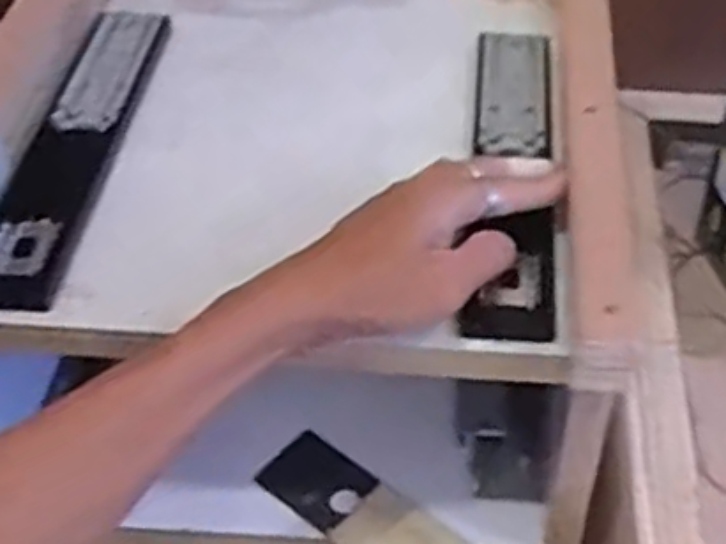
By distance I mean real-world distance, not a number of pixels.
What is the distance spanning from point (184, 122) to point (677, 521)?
362mm

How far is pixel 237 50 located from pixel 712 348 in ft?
1.195

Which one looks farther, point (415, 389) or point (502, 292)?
point (415, 389)

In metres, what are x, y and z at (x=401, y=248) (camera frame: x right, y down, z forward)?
(0.018, -0.011, 0.459)

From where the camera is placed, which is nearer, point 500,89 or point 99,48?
point 500,89

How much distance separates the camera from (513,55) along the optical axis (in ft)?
2.084

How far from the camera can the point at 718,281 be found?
704 millimetres

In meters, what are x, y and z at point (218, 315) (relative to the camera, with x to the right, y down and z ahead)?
(-0.060, 0.018, 0.429)

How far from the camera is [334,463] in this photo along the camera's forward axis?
0.668 meters

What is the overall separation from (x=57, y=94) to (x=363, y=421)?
0.277 m

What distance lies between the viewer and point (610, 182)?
0.493 meters

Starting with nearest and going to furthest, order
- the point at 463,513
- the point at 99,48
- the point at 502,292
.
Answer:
the point at 502,292, the point at 463,513, the point at 99,48

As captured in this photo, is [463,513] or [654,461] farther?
[463,513]

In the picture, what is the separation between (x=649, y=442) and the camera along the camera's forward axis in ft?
1.809

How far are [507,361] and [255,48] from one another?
312 millimetres

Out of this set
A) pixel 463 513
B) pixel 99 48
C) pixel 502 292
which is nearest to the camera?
pixel 502 292

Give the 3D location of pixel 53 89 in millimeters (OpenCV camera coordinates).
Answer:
(-182, -107, 631)

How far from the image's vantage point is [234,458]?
640 millimetres

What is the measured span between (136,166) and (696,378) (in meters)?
0.358

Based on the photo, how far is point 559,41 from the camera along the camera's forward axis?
25.32 inches

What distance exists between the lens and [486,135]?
583 millimetres

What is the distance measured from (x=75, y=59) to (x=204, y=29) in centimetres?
9.0

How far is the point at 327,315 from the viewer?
43.6 centimetres
